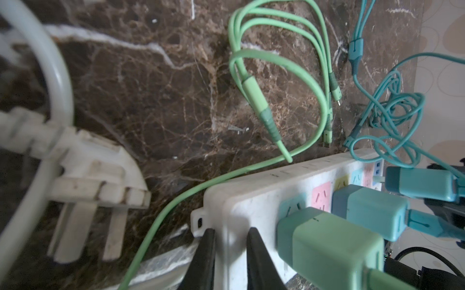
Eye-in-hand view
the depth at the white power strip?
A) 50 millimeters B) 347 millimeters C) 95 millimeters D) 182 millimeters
C
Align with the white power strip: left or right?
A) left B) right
B
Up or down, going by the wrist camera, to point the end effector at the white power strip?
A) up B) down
A
